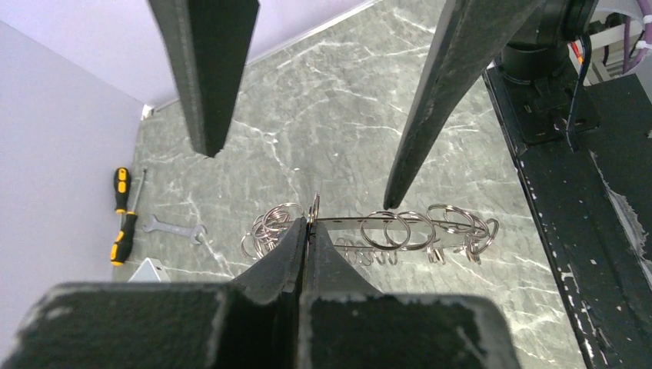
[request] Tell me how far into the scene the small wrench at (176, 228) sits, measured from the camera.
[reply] 587 mm
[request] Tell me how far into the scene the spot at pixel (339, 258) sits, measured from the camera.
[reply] 96 mm
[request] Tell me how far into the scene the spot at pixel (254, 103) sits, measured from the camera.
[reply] 607 mm
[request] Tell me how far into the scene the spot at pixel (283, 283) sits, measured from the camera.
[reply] 78 mm
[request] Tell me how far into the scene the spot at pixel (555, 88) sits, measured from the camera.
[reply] 362 mm
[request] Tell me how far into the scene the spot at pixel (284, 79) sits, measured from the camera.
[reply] 589 mm
